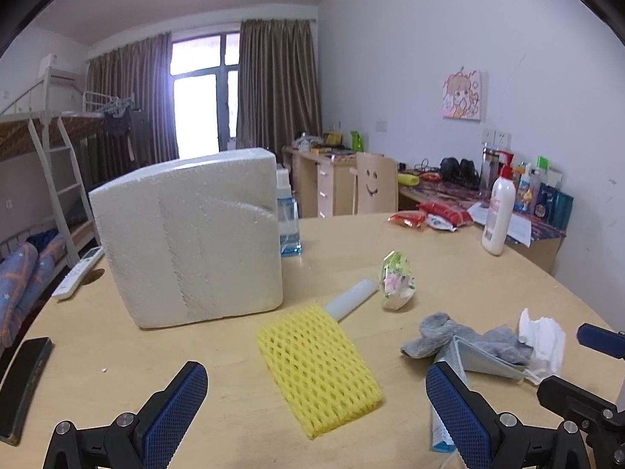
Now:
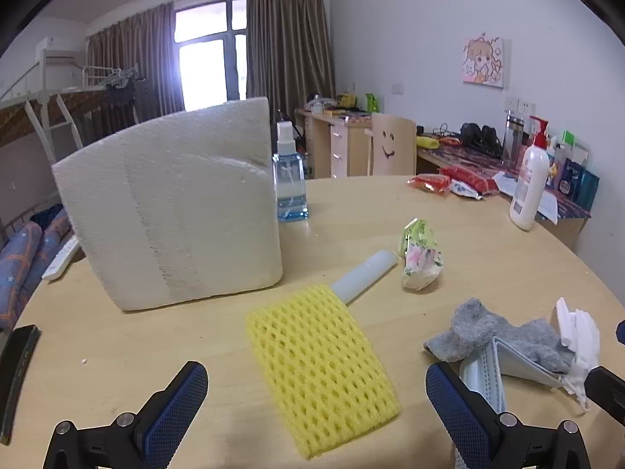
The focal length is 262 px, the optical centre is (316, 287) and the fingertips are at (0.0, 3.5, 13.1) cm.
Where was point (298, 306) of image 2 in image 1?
[298, 321]
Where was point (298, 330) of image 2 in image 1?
[299, 339]
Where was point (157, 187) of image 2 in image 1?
[186, 223]
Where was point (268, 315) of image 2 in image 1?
[274, 328]
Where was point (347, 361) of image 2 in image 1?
[339, 360]
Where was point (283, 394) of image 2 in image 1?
[290, 387]
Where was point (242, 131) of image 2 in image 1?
[256, 182]
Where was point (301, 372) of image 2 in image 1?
[303, 370]
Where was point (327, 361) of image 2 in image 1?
[324, 361]
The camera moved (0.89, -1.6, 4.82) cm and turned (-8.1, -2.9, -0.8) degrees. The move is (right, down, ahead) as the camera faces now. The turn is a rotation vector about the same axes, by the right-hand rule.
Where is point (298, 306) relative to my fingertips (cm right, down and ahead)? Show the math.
In image 1: (298, 321)
Lens distortion: small
Corrected for the turn = (298, 321) rotated by (8.1, 2.9, 0.8) degrees = (311, 284)
Parallax in y = 284 − 306 = -22 px
Pixels from centre = 284 − 287 = -3 px
Depth = (focal length × move down − pixels from centre × move ahead) / parallax = (262 × (-1.6) − (-3) × 4.82) / (-22) = (-419.2 − (-14.46)) / (-22) = -404.74 / (-22) = 18.4 cm
Right of the camera = (x − centre x) × depth / focal length = (298 − 316) × 18.4 / 262 = -1.3 cm
Down from the camera = (y − centre y) × depth / focal length = (306 − 287) × 18.4 / 262 = 1.3 cm
From the fingertips = (right, down, depth) − fingertips = (-1.3, 1.3, 18.4) − (0.0, 3.5, 13.1) = (-1.3, -2.2, 5.3) cm
Between the fingers? no
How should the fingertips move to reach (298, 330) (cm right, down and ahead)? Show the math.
In image 1: (299, 339)
Lens distortion: small
Corrected for the turn = (299, 339) rotated by (8.1, 2.9, 0.8) degrees = (312, 301)
Parallax in y = 301 − 330 = -29 px
Pixels from centre = 301 − 287 = 14 px
Depth = (focal length × move down − pixels from centre × move ahead) / parallax = (262 × (-1.6) − 14 × 4.82) / (-29) = (-419.2 − 67.48) / (-29) = -486.68 / (-29) = 16.8 cm
Right of the camera = (x − centre x) × depth / focal length = (298 − 316) × 16.8 / 262 = -1.2 cm
Down from the camera = (y − centre y) × depth / focal length = (330 − 287) × 16.8 / 262 = 2.8 cm
From the fingertips = (right, down, depth) − fingertips = (-1.2, 2.8, 16.8) − (0.0, 3.5, 13.1) = (-1.2, -0.7, 3.7) cm
Between the fingers? no
